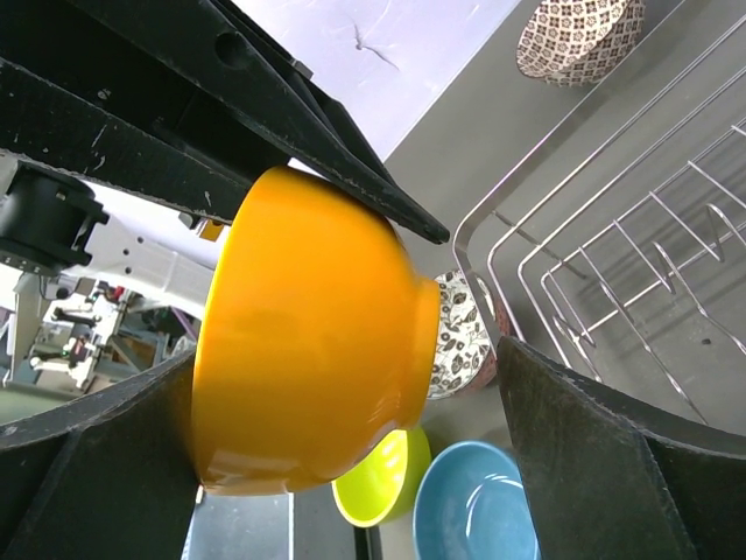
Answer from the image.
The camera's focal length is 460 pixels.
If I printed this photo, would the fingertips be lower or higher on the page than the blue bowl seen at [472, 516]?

higher

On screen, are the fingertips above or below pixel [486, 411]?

above

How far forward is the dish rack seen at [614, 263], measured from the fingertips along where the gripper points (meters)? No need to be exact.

~0.16 meters

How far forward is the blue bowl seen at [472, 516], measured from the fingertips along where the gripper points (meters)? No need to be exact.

~0.01 meters

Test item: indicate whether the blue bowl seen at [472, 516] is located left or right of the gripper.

right

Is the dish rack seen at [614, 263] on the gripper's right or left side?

right

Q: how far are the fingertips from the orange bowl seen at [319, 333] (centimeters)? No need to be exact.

~4 centimeters

